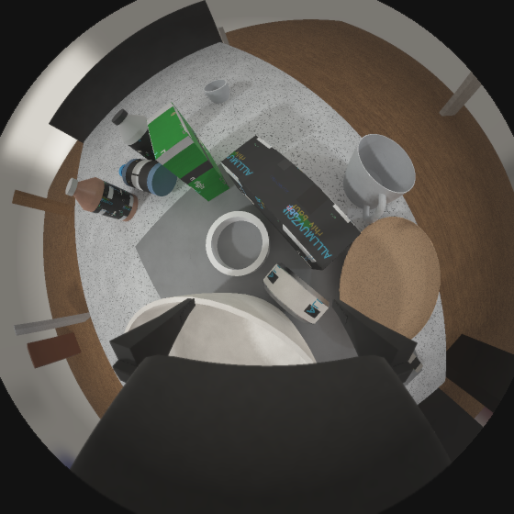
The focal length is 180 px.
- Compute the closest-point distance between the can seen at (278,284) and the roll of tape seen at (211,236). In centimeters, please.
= 2
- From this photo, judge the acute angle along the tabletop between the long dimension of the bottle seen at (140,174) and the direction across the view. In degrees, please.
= 24
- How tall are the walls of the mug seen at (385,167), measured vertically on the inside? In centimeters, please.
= 8
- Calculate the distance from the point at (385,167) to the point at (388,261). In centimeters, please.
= 15
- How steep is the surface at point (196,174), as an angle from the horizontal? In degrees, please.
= 90
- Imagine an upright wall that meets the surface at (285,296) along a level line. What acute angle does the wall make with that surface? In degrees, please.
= 74
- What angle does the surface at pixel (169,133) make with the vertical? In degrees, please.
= 90
